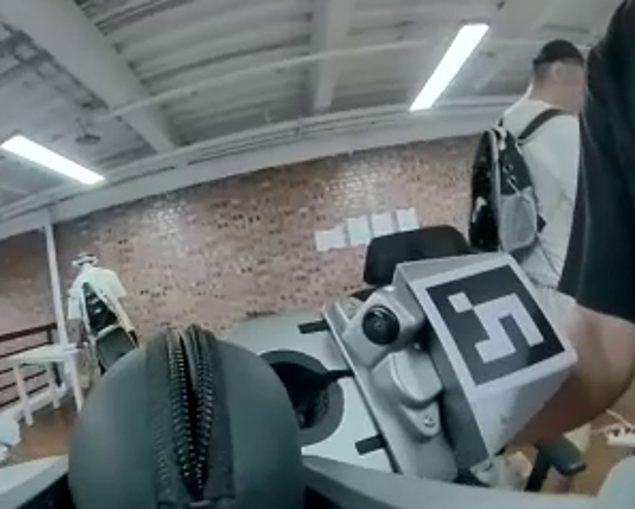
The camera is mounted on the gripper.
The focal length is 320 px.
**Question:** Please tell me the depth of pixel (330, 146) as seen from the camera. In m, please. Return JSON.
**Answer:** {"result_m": 3.79}

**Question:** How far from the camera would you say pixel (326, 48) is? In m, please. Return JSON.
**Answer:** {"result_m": 2.30}

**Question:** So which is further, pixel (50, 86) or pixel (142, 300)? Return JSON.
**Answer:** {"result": "pixel (142, 300)"}

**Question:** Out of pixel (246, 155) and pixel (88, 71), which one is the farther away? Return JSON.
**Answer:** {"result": "pixel (246, 155)"}

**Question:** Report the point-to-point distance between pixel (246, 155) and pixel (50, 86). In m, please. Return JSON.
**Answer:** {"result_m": 2.25}

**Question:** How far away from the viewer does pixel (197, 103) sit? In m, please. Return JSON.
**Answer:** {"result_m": 3.02}

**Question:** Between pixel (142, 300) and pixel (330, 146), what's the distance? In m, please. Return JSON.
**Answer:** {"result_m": 2.89}

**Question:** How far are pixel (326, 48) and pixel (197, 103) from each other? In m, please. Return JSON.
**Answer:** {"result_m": 1.46}

